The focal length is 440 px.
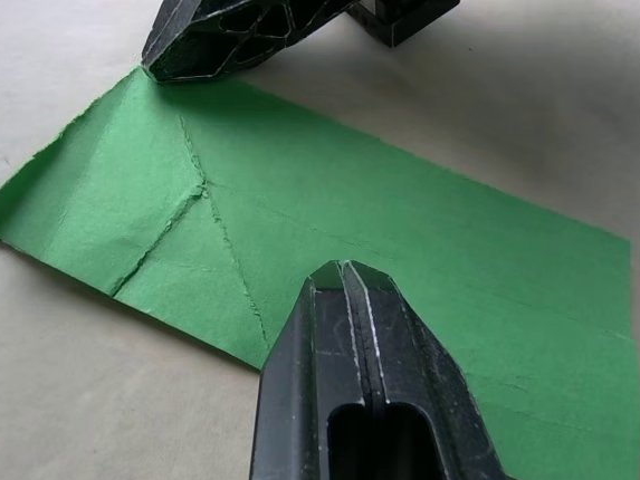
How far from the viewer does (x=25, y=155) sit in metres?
0.101

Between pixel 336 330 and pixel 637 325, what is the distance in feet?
0.294

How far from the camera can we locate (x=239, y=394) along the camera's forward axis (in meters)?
0.090

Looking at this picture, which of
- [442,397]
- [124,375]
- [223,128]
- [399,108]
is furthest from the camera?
[399,108]

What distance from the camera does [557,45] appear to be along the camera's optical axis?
0.170 meters

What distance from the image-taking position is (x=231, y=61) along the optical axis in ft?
0.391

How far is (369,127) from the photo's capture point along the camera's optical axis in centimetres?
12.9

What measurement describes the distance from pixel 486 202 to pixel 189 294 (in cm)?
8.1

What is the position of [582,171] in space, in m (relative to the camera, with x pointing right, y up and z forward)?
(0.081, 0.021, 0.137)

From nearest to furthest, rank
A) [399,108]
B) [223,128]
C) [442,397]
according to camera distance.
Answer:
[442,397]
[223,128]
[399,108]

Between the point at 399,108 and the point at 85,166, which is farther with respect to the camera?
the point at 399,108

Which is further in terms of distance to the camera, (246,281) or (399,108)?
(399,108)

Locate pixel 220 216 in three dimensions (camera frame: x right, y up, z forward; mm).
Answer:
(-23, 6, 103)

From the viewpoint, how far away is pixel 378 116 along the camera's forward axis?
0.132 m

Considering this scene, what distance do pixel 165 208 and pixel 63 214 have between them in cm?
2.2

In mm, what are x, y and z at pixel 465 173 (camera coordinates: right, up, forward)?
(41, 19, 127)

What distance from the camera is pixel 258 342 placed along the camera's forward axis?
0.303 ft

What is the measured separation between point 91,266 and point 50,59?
0.064 meters

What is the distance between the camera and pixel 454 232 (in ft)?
0.372

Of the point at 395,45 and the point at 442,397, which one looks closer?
the point at 442,397

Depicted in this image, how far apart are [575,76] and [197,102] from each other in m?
0.136

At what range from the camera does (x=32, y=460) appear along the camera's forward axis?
0.254 feet
